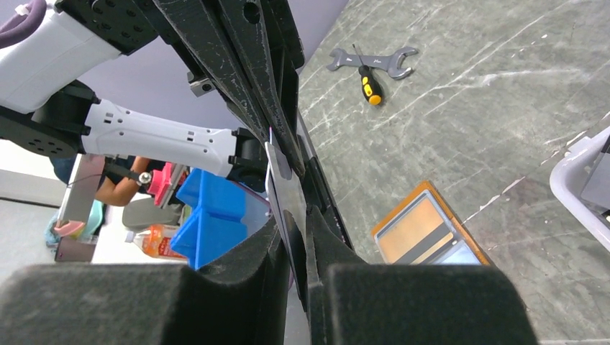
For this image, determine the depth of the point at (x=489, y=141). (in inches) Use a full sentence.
Along the camera's viewing axis, the point at (x=489, y=141) is 12.8in out.
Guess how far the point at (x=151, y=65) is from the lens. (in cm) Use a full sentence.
The depth of the point at (x=151, y=65) is 66.3cm.
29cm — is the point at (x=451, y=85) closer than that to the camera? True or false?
false
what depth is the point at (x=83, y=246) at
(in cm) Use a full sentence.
The point at (x=83, y=246) is at a depth of 262.8cm.
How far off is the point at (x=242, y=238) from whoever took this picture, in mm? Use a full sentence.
From the viewpoint of this photo, the point at (x=242, y=238) is 688mm away.
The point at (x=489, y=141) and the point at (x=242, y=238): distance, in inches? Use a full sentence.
A string stretched from the point at (x=489, y=141) to the point at (x=242, y=238) would measure 20.8in.
